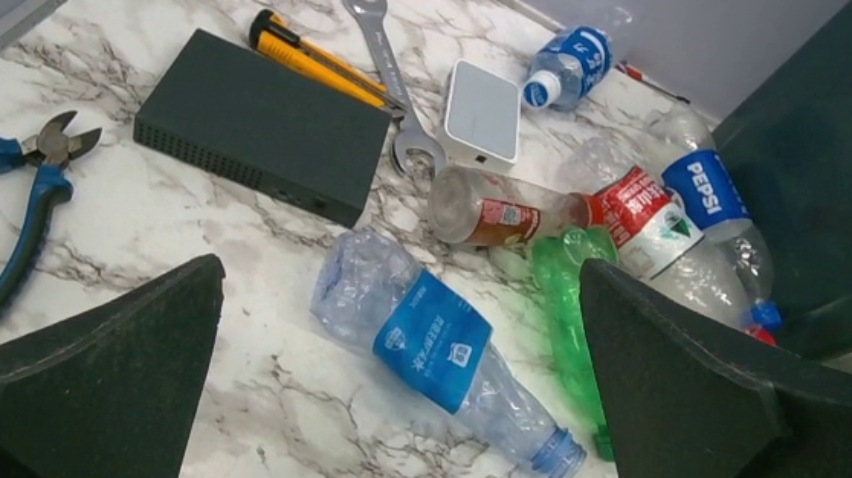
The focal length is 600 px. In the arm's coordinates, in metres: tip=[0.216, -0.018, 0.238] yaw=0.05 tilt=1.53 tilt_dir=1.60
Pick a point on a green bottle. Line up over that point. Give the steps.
Green bottle: at (561, 257)
Going straight down, the gripper lands at: (242, 471)
Gap right in the picture ≈ 0.185 m
Gap up in the picture ≈ 0.145 m
Picture right, in the arm's axes = (cos(yaw), sin(yaw)) = (cos(0.05), sin(0.05)) = (0.999, 0.050)
Picture up, in the arm's axes = (-sin(yaw), cos(yaw)) = (-0.050, 0.999)
Move = gap right × picture right + gap up × picture up = 0.185 × (0.999, 0.050) + 0.145 × (-0.050, 0.999) = (0.178, 0.154) m
New position = tip + move = (0.216, -0.018) + (0.178, 0.154) = (0.394, 0.136) m
Length of the move = √(0.178² + 0.154²) = 0.235 m
Lined up before moving (within 0.02 m)? 0.235 ≥ 0.02, so no
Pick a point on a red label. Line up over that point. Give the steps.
Red label: at (506, 223)
Going straight down, the gripper lands at: (242, 471)
Gap right in the picture ≈ 0.145 m
Gap up in the picture ≈ 0.165 m
Picture right, in the arm's axes = (cos(yaw), sin(yaw)) = (cos(0.05), sin(0.05)) = (0.999, 0.050)
Picture up, in the arm's axes = (-sin(yaw), cos(yaw)) = (-0.050, 0.999)
Move = gap right × picture right + gap up × picture up = 0.145 × (0.999, 0.050) + 0.165 × (-0.050, 0.999) = (0.137, 0.172) m
New position = tip + move = (0.216, -0.018) + (0.137, 0.172) = (0.353, 0.154) m
Length of the move = √(0.137² + 0.172²) = 0.220 m
Lined up before moving (within 0.02 m)? 0.220 ≥ 0.02, so no
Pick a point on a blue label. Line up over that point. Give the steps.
Blue label: at (434, 335)
Going straight down, the gripper lands at: (242, 471)
Gap right in the picture ≈ 0.096 m
Gap up in the picture ≈ 0.079 m
Picture right, in the arm's axes = (cos(yaw), sin(yaw)) = (cos(0.05), sin(0.05)) = (0.999, 0.050)
Picture up, in the arm's axes = (-sin(yaw), cos(yaw)) = (-0.050, 0.999)
Move = gap right × picture right + gap up × picture up = 0.096 × (0.999, 0.050) + 0.079 × (-0.050, 0.999) = (0.092, 0.084) m
New position = tip + move = (0.216, -0.018) + (0.092, 0.084) = (0.308, 0.066) m
Length of the move = √(0.092² + 0.084²) = 0.125 m
Lined up before moving (within 0.02 m)? 0.125 ≥ 0.02, so no
